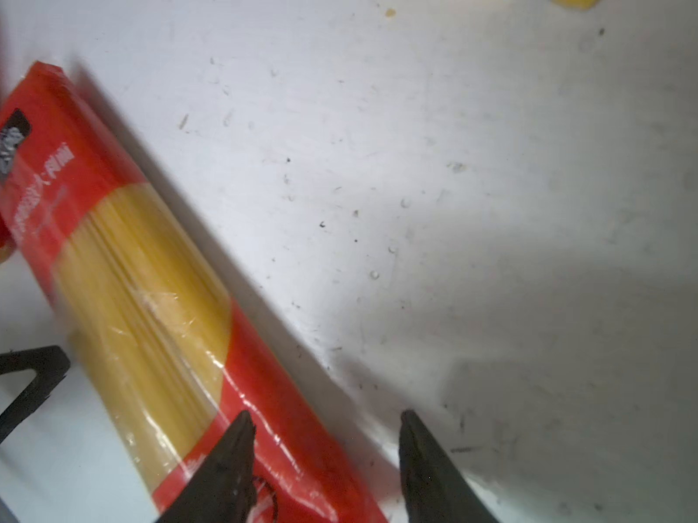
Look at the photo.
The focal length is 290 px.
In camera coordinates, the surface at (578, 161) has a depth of 99 mm.
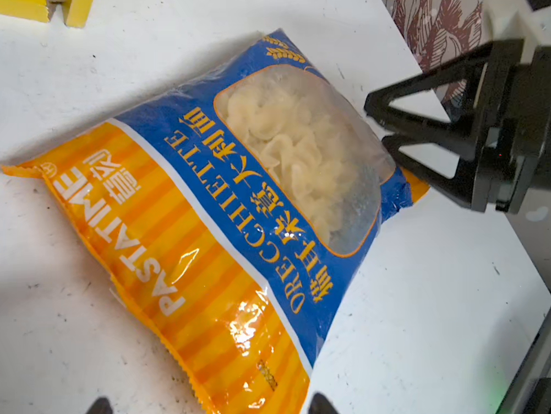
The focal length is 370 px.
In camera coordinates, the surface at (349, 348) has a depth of 282 mm.
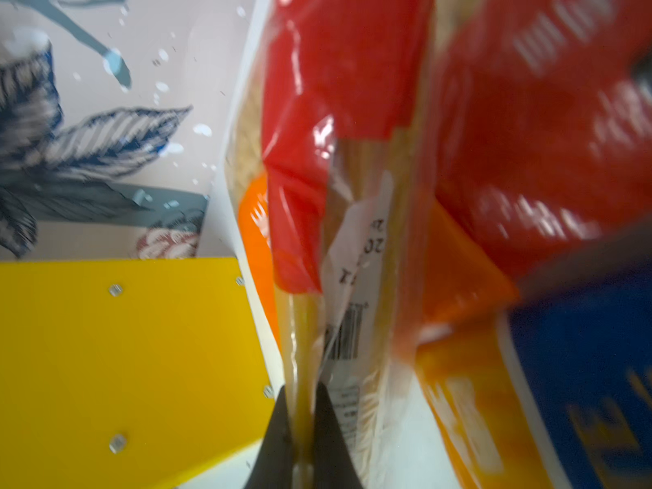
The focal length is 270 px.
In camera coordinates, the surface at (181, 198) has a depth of 489 mm.
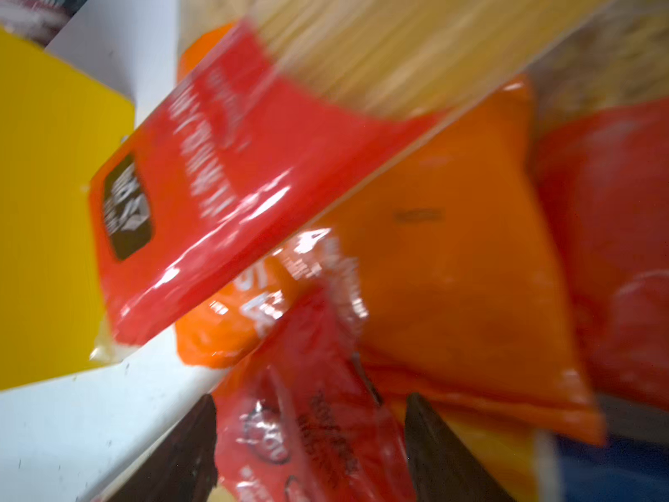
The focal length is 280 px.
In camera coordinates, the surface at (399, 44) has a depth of 74 mm.
